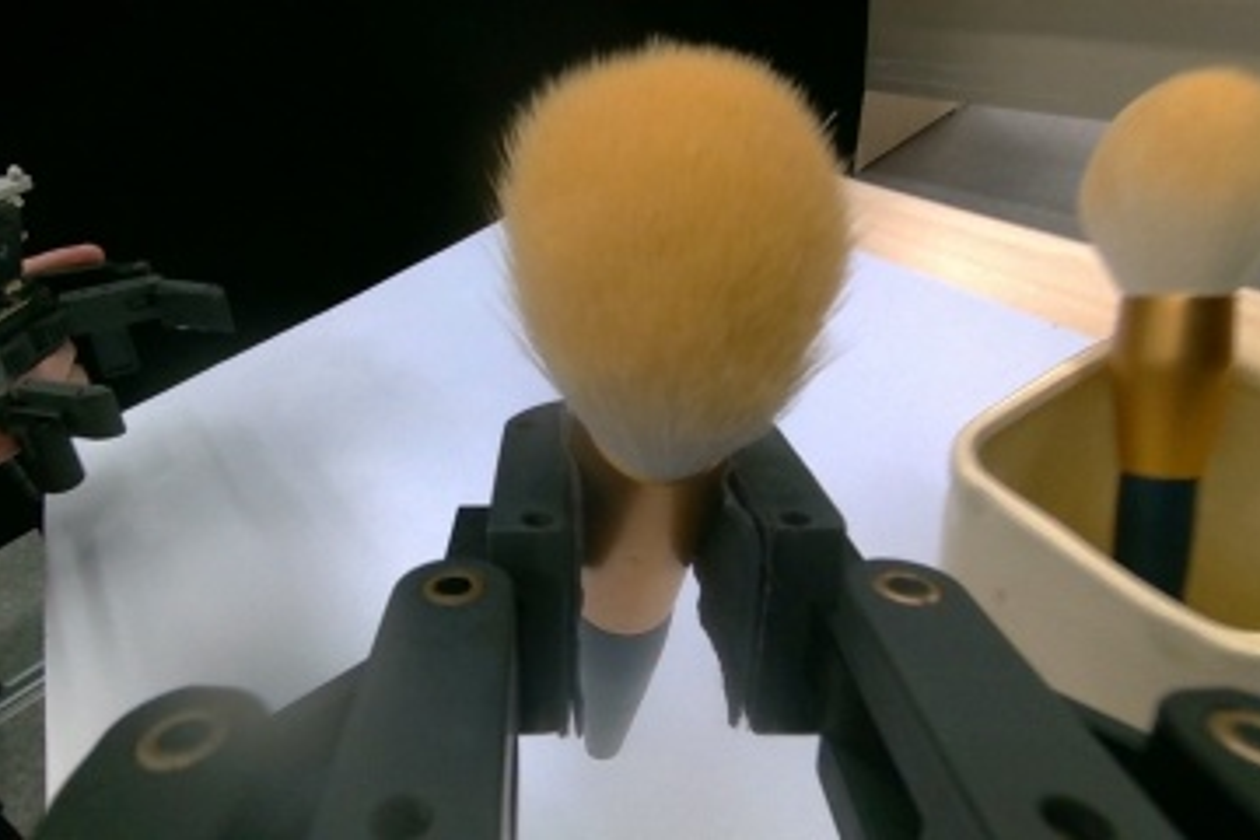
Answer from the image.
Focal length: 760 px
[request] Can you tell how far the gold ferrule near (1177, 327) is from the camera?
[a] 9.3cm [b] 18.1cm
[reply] b
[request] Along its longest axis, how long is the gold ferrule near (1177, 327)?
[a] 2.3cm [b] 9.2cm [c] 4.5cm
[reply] c
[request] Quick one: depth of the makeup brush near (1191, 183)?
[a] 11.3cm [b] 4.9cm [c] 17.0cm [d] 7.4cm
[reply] c
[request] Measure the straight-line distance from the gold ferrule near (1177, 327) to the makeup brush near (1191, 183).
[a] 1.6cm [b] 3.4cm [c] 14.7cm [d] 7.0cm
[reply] b
